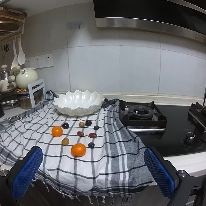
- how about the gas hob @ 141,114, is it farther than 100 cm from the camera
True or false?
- false
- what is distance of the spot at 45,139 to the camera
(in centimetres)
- 42.5 cm
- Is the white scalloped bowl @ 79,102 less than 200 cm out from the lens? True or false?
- true
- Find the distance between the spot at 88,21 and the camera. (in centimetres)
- 64.6 cm
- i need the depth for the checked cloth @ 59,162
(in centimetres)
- 32.2 cm
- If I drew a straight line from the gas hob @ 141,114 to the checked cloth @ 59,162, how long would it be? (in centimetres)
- 40.5 cm
